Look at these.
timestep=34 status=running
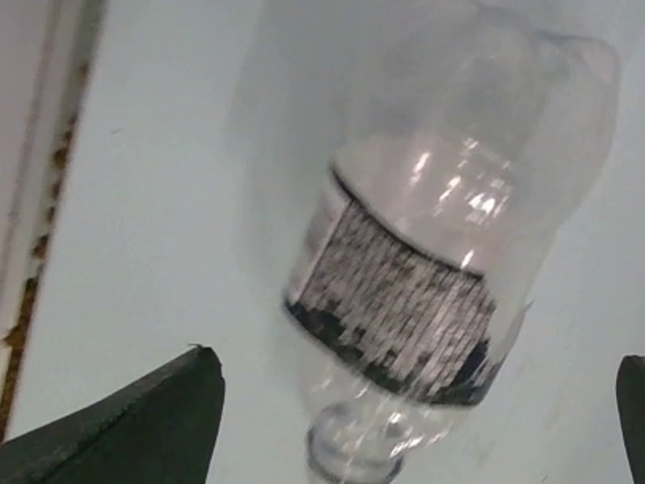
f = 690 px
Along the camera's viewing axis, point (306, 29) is 8.2 inches out.
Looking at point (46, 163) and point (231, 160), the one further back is point (46, 163).
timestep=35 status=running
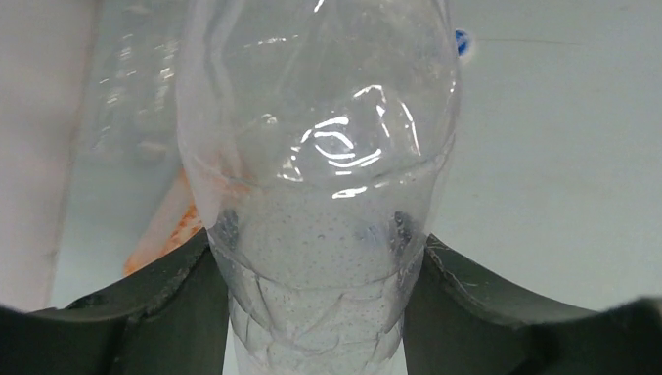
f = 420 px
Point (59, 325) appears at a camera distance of 1.8 inches.
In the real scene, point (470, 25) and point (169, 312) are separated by 14.5 inches, point to point.
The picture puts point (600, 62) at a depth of 12.8 inches.
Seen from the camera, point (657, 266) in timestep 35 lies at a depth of 12.0 inches.
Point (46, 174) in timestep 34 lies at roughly 10.7 inches from the camera.
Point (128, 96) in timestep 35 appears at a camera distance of 19.1 inches.
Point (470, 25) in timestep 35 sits 14.5 inches from the camera.
